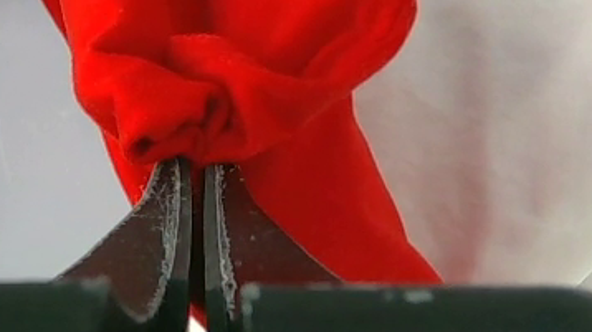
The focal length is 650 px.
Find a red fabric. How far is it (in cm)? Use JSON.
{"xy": [204, 81], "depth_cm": 14.1}
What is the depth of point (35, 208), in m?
0.509
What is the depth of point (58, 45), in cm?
45.8
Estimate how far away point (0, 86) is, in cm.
45.4
